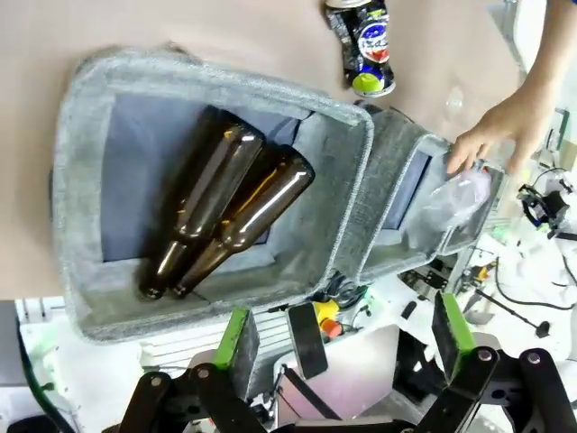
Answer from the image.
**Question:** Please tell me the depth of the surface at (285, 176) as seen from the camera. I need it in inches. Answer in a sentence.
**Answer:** The range from the camera to the surface at (285, 176) is 12.9 inches.

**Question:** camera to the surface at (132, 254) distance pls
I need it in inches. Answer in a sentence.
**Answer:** The distance from the camera to the surface at (132, 254) is 12.0 inches.

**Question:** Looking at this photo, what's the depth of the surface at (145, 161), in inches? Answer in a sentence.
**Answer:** In this image, the depth of the surface at (145, 161) is roughly 10.8 inches.

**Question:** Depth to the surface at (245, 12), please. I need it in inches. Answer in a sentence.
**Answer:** The image puts the surface at (245, 12) at a depth of 10.5 inches.

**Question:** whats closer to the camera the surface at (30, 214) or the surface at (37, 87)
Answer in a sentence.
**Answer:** When the surface at (30, 214) and the surface at (37, 87) are compared by distance to the camera, the closer is the surface at (37, 87).

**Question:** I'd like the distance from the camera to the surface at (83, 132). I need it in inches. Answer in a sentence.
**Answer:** The surface at (83, 132) sits 8.6 inches from the camera.

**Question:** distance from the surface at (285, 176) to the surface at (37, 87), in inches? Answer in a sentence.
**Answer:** A string stretched from the surface at (285, 176) to the surface at (37, 87) would measure 9.7 inches.

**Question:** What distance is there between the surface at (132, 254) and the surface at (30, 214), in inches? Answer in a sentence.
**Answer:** The distance separating the surface at (132, 254) and the surface at (30, 214) is roughly 4.5 inches.

